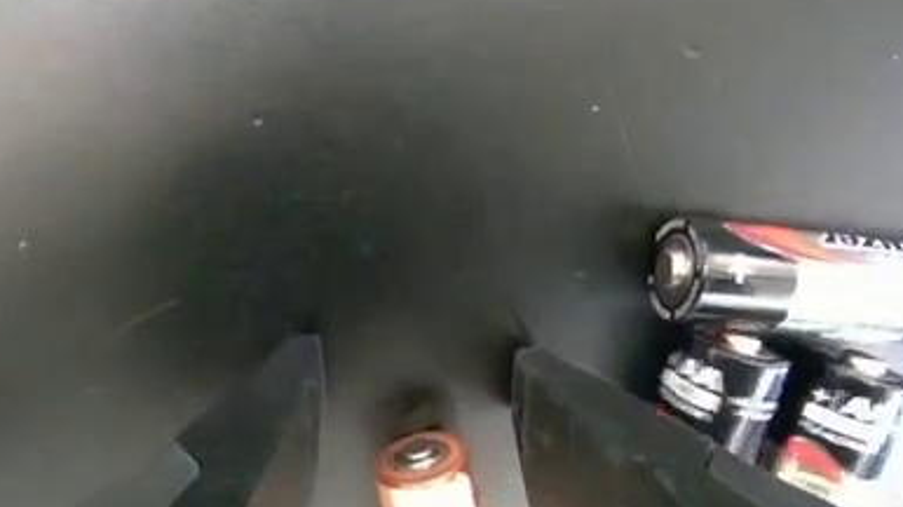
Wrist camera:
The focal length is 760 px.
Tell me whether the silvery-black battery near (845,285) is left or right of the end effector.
Right
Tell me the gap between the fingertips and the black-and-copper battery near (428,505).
0.7 inches
